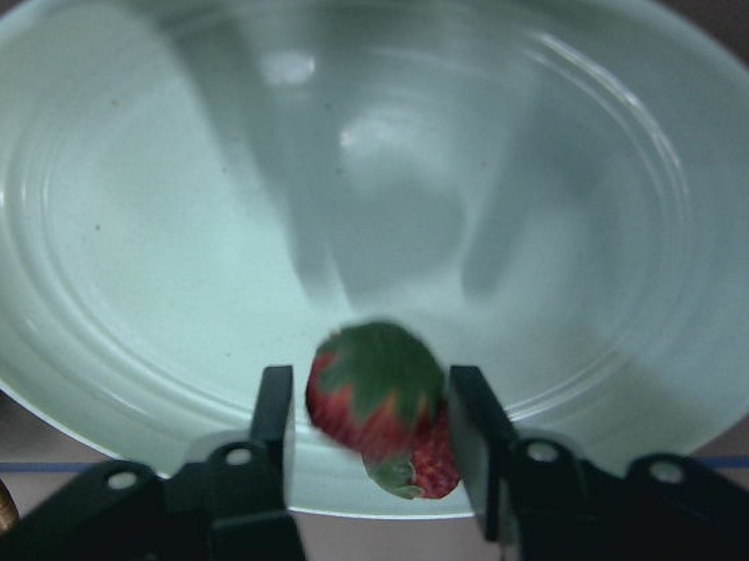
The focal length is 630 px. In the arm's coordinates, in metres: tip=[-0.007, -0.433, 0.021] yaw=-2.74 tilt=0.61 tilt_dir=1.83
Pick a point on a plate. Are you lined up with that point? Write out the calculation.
Plate: at (231, 146)
Where the gripper would land, going straight down: (377, 323)
Offset right in the image ≈ -0.033 m
Offset up in the image ≈ 0.061 m
Image right, in the arm's axes = (cos(yaw), sin(yaw)) = (cos(-2.74), sin(-2.74)) = (-0.920, -0.391)
Image up, in the arm's axes = (-sin(yaw), cos(yaw)) = (0.391, -0.920)
Move = offset right · image right + offset up · image up = -0.033 · (-0.920, -0.391) + 0.061 · (0.391, -0.920) = (0.054, -0.043) m
Target = tip + move = (-0.007, -0.433) + (0.054, -0.043) = (0.047, -0.476) m
Length of the move = √(0.054² + (-0.043)²) = 0.069 m
Lined up (within 0.02 m)? 0.069 ≥ 0.02, so no
